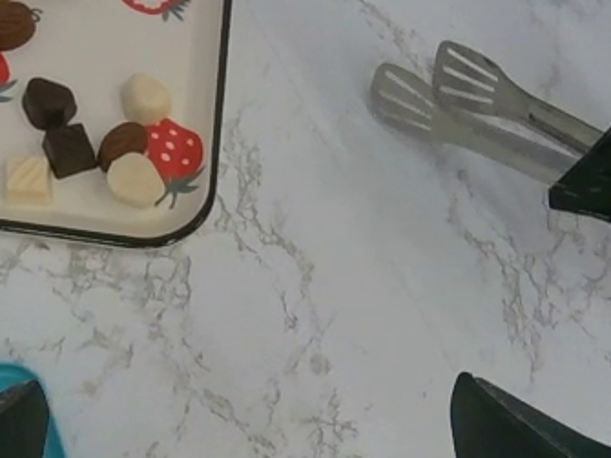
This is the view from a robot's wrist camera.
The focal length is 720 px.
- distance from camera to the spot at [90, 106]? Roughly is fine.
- around 0.45 m
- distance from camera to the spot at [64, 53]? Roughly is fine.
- around 0.46 m
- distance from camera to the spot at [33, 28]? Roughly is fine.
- around 0.46 m
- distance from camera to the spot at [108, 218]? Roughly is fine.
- around 0.42 m
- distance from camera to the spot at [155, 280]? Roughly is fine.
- around 0.41 m
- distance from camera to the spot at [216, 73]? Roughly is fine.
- around 0.49 m
